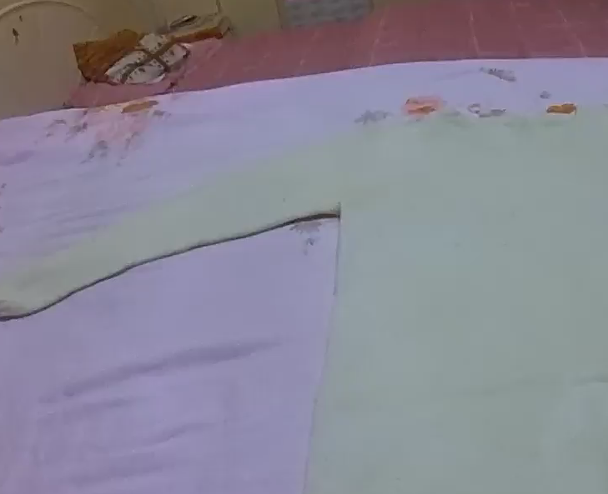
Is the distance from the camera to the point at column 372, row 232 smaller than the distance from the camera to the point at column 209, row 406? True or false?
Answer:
false
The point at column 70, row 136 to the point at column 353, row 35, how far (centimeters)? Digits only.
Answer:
135.7
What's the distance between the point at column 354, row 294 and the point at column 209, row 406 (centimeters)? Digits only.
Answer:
11.8
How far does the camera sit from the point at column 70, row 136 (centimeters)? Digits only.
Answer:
90.0
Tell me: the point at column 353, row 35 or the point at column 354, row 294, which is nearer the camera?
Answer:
point at column 354, row 294
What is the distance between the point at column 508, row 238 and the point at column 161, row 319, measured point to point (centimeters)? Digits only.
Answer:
24.9
